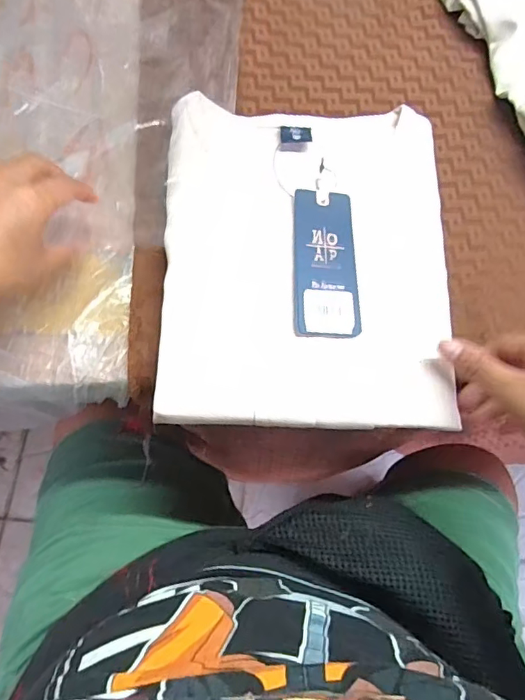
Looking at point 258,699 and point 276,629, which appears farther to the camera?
point 276,629

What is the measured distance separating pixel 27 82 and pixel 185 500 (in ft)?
1.455

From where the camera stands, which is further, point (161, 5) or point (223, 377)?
point (161, 5)

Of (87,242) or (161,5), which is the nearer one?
(87,242)

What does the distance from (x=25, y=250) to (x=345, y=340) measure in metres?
0.211

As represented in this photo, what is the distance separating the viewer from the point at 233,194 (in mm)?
388

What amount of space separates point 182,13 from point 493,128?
312mm

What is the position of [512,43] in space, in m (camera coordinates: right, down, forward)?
(0.232, -0.284, 0.473)

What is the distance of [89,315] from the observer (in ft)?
1.225

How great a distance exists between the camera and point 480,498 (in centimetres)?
52.1

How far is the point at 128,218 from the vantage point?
1.343ft

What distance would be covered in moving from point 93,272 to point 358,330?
20.2cm

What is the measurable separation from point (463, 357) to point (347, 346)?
0.075 meters

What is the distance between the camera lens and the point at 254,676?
0.220 m

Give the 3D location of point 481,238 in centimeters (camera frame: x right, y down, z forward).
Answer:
(18.4, -9.3, 42.8)

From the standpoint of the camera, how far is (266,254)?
1.234ft

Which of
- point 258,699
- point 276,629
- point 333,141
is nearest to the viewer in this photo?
point 258,699

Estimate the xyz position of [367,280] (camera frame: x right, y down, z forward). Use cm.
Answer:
(7.7, -5.1, 37.3)

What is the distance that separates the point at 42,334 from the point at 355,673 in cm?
29.0

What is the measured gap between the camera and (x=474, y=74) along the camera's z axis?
48.4 cm

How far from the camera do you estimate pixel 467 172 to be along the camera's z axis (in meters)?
0.451

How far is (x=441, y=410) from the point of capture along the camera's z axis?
1.137 ft

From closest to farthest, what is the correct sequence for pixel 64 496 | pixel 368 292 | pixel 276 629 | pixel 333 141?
1. pixel 276 629
2. pixel 368 292
3. pixel 333 141
4. pixel 64 496
